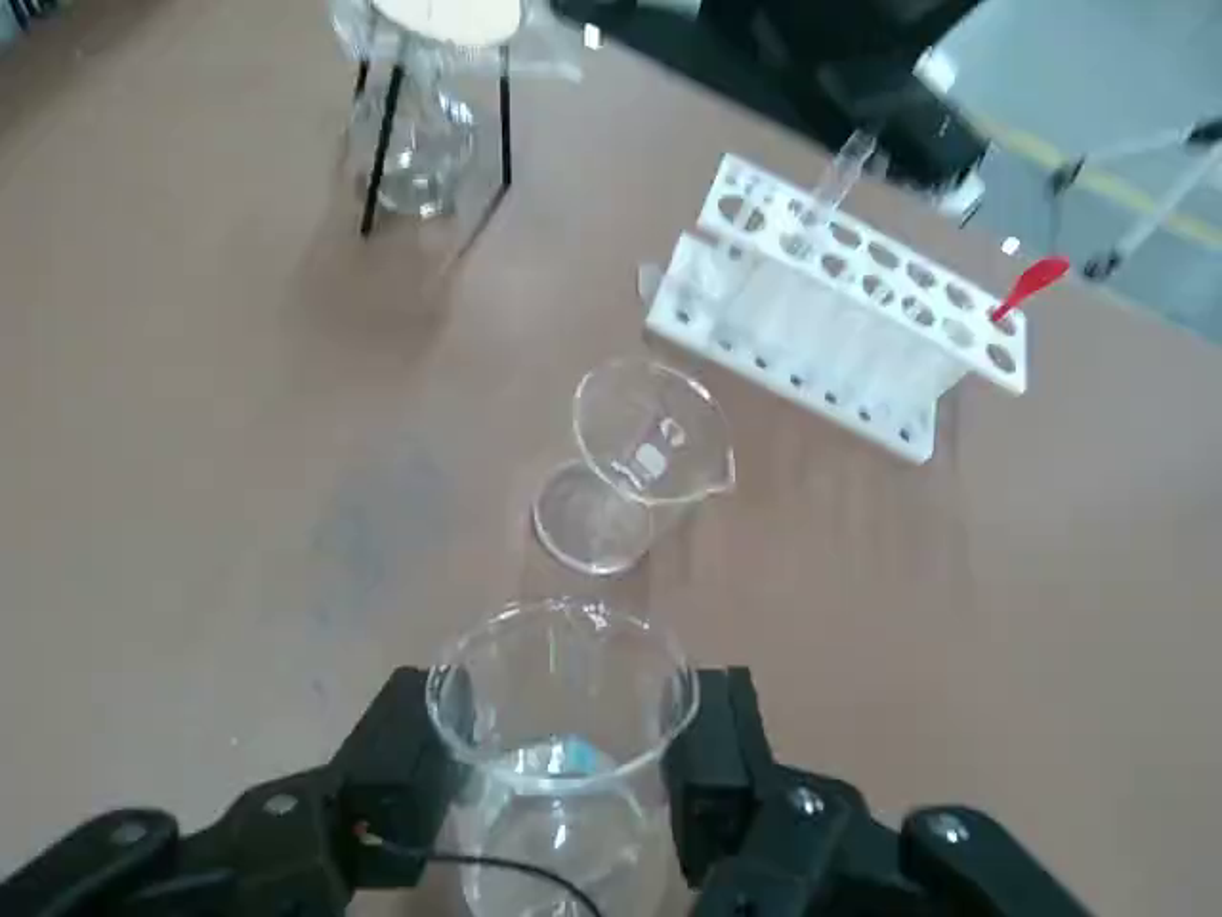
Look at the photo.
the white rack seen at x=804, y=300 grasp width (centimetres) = 12.0
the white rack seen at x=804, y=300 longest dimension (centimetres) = 22.1
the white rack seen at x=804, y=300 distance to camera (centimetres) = 45.9
